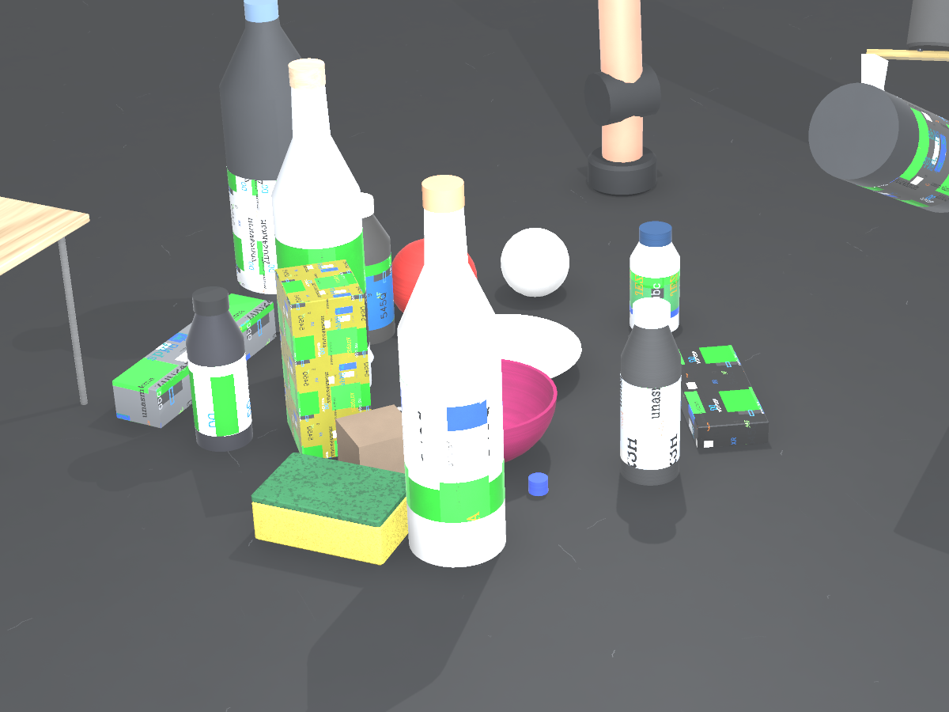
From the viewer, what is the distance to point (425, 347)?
1.43 meters

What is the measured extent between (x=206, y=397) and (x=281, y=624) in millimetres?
273

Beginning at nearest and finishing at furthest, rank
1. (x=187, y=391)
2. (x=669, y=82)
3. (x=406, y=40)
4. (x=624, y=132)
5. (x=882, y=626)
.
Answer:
(x=882, y=626) < (x=187, y=391) < (x=624, y=132) < (x=669, y=82) < (x=406, y=40)

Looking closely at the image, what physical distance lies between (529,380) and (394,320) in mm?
221

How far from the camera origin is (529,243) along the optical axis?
6.196 ft

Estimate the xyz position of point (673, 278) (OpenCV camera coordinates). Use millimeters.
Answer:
(184, -72, 1825)

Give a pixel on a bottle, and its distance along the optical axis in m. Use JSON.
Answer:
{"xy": [650, 397], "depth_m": 1.569}

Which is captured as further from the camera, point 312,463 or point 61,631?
point 312,463

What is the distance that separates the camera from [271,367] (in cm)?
181.1

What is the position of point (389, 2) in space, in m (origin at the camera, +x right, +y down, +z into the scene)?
(-0.120, -0.496, 2.780)

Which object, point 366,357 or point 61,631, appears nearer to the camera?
point 61,631

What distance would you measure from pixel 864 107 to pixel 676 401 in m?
0.27

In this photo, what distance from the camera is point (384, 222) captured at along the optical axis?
2.10m

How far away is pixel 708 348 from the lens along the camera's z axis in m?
1.77

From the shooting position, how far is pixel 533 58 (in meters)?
2.55

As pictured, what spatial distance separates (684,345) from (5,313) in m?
0.66

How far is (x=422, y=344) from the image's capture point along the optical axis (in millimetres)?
1428

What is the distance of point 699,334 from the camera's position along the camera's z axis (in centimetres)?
184.4

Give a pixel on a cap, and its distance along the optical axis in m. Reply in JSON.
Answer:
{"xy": [538, 484], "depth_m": 1.592}
